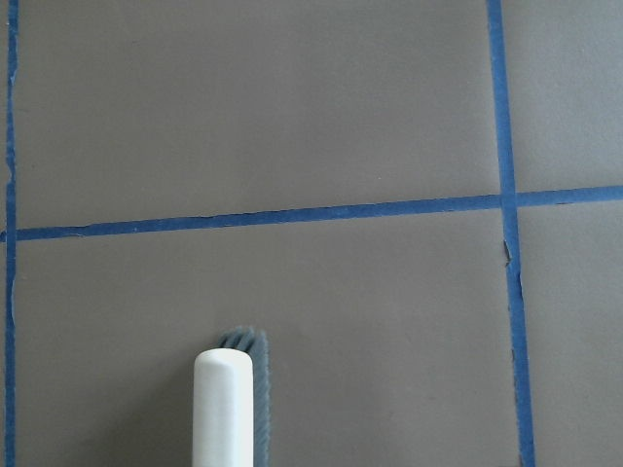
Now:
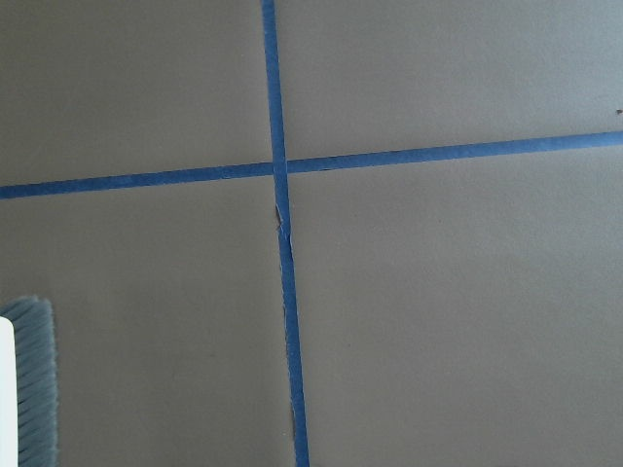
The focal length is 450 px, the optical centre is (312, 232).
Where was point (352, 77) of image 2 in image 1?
[591, 104]
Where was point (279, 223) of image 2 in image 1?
[508, 259]
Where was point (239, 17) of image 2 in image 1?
[465, 43]
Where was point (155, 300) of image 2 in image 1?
[372, 336]
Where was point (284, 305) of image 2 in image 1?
[513, 349]
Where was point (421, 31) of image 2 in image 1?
out of view
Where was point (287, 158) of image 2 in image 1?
[517, 190]
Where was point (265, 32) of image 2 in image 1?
[492, 58]
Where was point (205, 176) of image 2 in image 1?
[427, 208]
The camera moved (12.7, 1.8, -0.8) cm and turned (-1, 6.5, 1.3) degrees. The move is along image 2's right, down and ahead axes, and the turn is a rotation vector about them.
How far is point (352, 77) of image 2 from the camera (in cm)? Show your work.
Same point in image 1: (591, 104)
Lens distortion: small
Corrected for the turn = (591, 104) rotated by (1, -6.5, -1.3) degrees = (523, 98)
Shift in x = 523 - 352 = 171 px
Pixels from centre = 523 - 312 = 211 px
Depth = (focal length * move right - pixels from centre * move ahead) / shift = (450 * 12.7 - 211 * (-0.8)) / 171 = (5715 - (-168.8)) / 171 = 5883.8 / 171 = 34.4 cm
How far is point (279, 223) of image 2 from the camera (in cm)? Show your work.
Same point in image 1: (508, 259)
Lens distortion: small
Corrected for the turn = (508, 259) rotated by (1, -6.5, -1.3) degrees = (450, 246)
Shift in x = 450 - 279 = 171 px
Pixels from centre = 450 - 312 = 138 px
Depth = (focal length * move right - pixels from centre * move ahead) / shift = (450 * 12.7 - 138 * (-0.8)) / 171 = (5715 - (-110.4)) / 171 = 5825.4 / 171 = 34.1 cm
